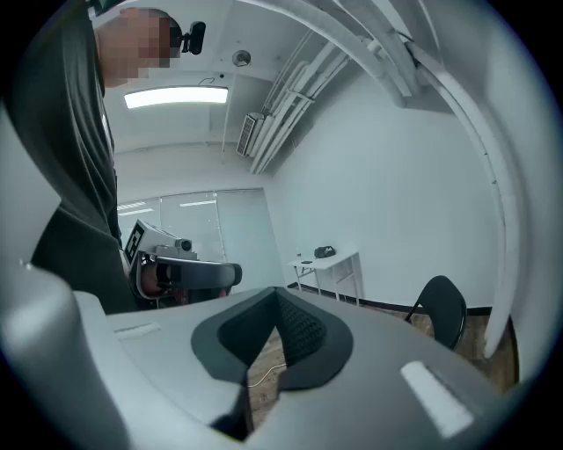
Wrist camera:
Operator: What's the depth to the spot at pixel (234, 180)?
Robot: About 2.86 m.
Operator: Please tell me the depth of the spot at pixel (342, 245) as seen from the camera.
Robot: It's 1.76 m away.
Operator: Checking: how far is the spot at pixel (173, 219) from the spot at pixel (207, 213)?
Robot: My estimate is 0.68 m.
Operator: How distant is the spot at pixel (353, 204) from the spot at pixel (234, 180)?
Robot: Around 2.46 m.
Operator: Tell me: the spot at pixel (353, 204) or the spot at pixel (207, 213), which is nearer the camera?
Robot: Closer: the spot at pixel (353, 204)
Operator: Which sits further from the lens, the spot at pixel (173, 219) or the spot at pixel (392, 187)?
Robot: The spot at pixel (173, 219) is further away.
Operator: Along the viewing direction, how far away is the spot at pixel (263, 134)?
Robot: Maybe 2.09 m.
